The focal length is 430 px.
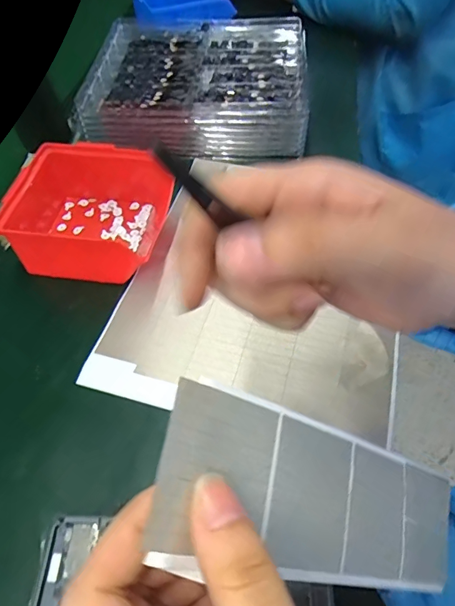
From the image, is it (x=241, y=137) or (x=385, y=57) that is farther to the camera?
(x=385, y=57)

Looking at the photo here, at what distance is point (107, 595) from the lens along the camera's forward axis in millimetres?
114

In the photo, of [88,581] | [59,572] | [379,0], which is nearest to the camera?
[88,581]

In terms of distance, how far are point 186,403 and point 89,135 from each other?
45.0 cm

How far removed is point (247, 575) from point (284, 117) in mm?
444

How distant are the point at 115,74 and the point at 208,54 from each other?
0.116 meters

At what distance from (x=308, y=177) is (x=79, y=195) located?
0.380 metres

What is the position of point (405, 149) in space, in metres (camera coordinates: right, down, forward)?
(0.341, -0.295, 0.829)

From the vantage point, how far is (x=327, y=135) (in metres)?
0.544

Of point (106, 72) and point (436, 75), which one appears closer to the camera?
point (106, 72)

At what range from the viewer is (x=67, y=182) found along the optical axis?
0.479 m

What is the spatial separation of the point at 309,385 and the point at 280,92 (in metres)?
0.326

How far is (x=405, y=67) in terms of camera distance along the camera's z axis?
2.351ft

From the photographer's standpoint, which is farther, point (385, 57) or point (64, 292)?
point (385, 57)

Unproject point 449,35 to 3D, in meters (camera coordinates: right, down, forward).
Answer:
(0.365, -0.440, 0.712)

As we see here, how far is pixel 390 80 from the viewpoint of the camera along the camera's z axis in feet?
2.400

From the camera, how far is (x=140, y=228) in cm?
44.3

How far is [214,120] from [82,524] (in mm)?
401

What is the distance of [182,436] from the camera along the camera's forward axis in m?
0.136

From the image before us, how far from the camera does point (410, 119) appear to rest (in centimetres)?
78.3

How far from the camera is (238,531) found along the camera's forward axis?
0.125m

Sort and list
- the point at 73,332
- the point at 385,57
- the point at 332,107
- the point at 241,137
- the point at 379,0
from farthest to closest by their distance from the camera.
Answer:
the point at 385,57 > the point at 379,0 > the point at 332,107 > the point at 241,137 > the point at 73,332

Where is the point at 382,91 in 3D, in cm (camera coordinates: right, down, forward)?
(26.8, -36.7, 75.0)
